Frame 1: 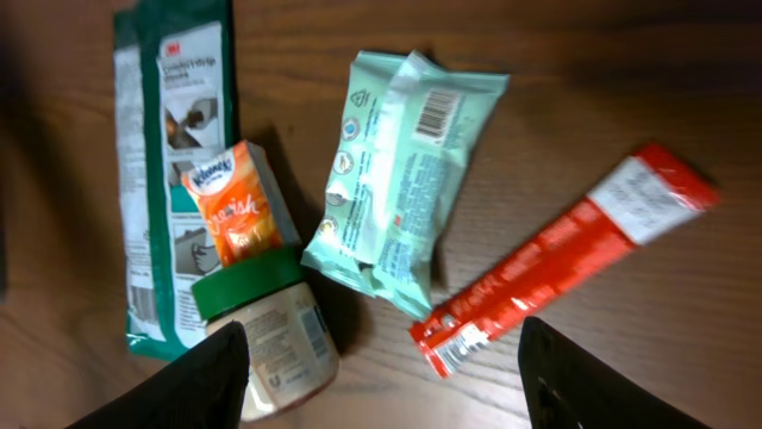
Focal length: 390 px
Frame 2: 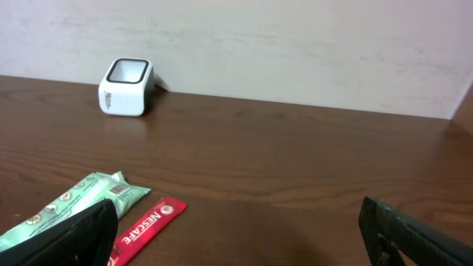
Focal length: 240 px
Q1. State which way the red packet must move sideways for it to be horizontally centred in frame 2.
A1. Right.

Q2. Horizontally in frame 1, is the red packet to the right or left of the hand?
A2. Right.

